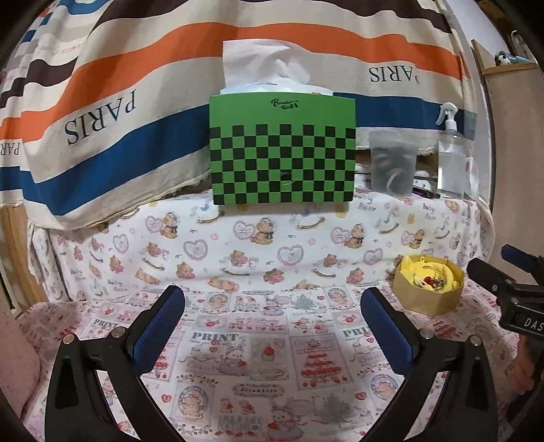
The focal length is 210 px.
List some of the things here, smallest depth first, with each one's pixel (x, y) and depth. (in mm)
1. green checkered tissue box: [265, 147], 221 mm
2. yellow toy: [437, 277], 257 mm
3. translucent plastic cup: [394, 155], 273 mm

